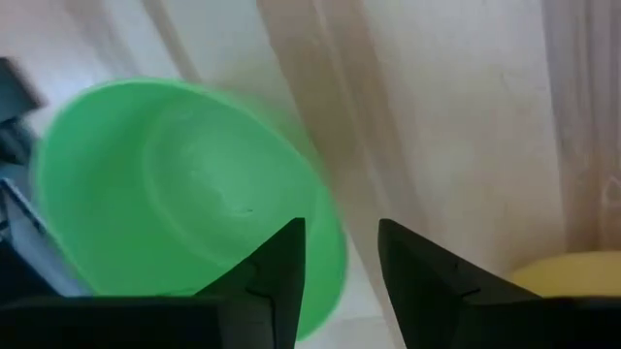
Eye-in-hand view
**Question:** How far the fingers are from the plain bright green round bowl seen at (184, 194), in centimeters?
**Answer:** 8.3

